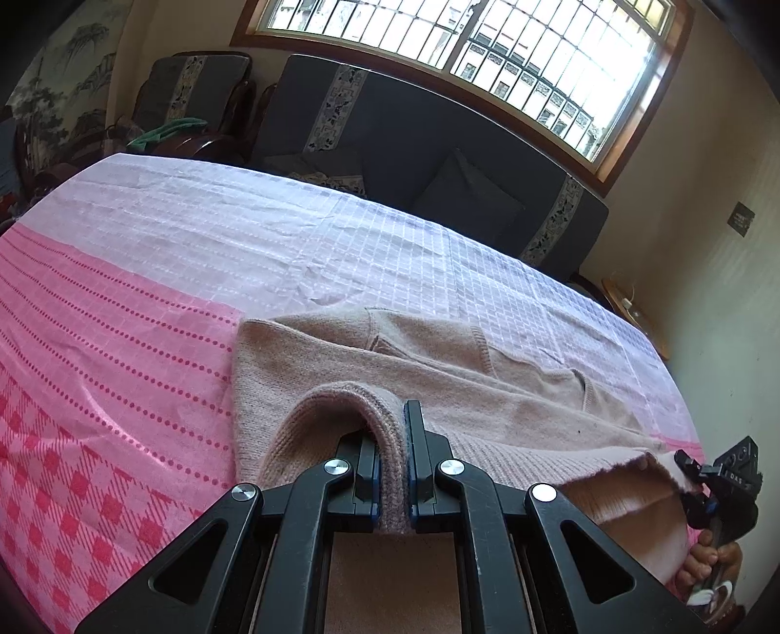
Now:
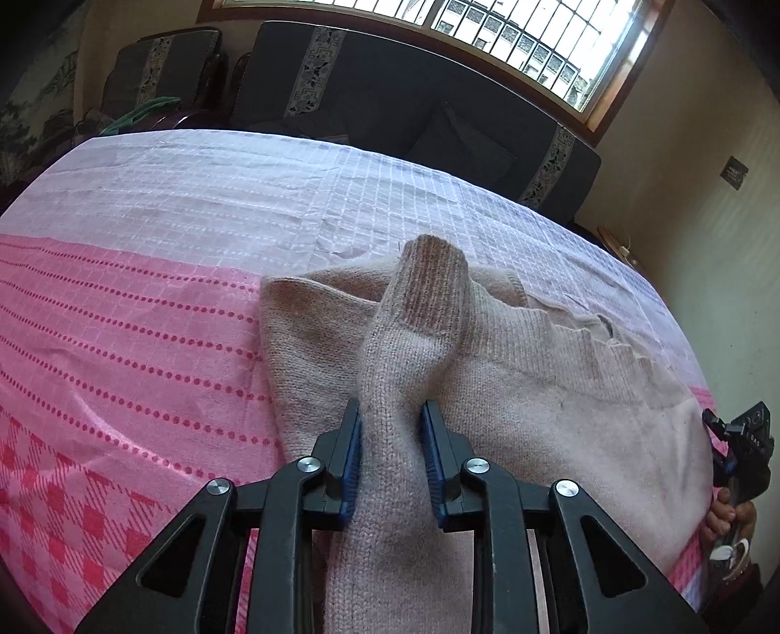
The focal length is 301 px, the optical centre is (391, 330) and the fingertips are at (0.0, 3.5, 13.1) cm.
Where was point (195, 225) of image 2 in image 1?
[198, 260]
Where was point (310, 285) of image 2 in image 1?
[274, 326]
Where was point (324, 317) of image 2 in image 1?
[282, 352]
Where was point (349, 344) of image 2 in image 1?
[301, 376]
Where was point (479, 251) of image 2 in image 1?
[453, 304]
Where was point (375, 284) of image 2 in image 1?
[337, 331]
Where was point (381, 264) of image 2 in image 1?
[348, 313]
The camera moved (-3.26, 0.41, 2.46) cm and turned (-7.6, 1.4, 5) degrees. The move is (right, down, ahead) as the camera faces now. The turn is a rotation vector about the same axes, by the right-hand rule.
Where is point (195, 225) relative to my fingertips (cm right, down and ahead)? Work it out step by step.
Match in image 1: (198, 260)
Lens distortion: too large to triangulate
Depth by eye ≈ 17.3 cm
Right of the camera ≈ -14.1 cm
Down from the camera ≈ -7.6 cm
Offset = (right, down, depth) − fingertips = (-14.1, -7.6, 17.3) − (0.0, 3.5, 13.1) = (-14.1, -11.1, 4.2) cm
If I closed now, would that point be between the fingertips? no
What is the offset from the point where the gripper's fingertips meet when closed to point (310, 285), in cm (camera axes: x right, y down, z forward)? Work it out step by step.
Match in image 1: (274, 326)
Lens distortion: too large to triangulate
Depth by eye ≈ 14.7 cm
Right of the camera ≈ -4.1 cm
Down from the camera ≈ -2.3 cm
Offset = (right, down, depth) − fingertips = (-4.1, -2.3, 14.7) − (0.0, 3.5, 13.1) = (-4.1, -5.8, 1.6) cm
If I closed now, would that point be between the fingertips? no
